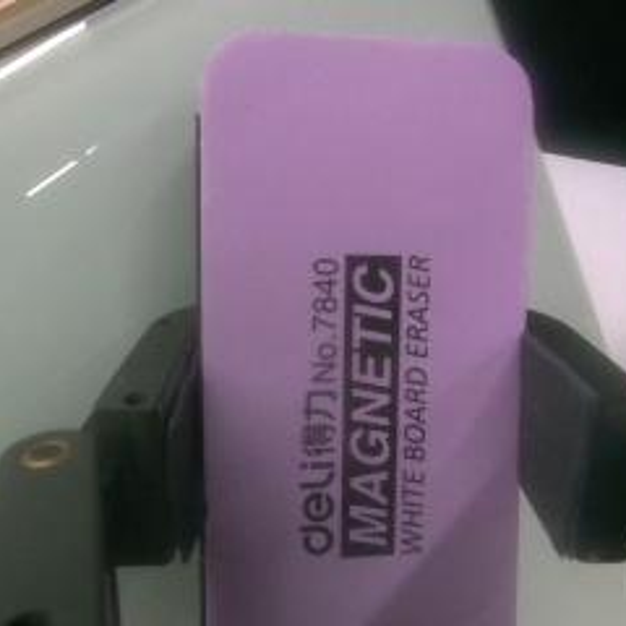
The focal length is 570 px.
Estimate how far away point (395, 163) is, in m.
0.083
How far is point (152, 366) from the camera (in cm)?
8.0
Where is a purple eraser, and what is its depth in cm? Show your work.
Location: (369, 131)
Edge pixels: (202, 329), (520, 329)
Size in the image = 520 - 202 = 318 px
Real size: about 4.8 cm
Distance from the camera = focal length * real size / size in the image = 570 * 4.8 / 318 = 8.6 cm
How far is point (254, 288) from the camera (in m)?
0.082
